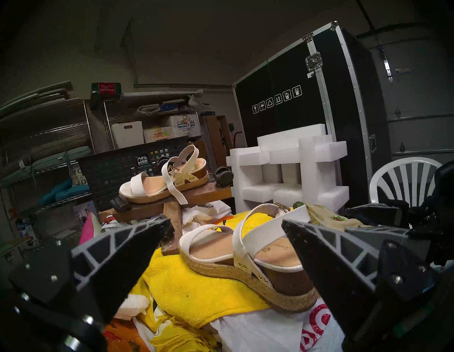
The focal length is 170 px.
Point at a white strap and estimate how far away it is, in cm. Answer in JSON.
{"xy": [136, 182], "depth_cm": 44.1}
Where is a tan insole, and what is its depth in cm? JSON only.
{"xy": [153, 183], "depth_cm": 47.3}
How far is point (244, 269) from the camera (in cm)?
21.2
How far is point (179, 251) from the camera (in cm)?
30.6
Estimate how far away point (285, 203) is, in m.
1.049
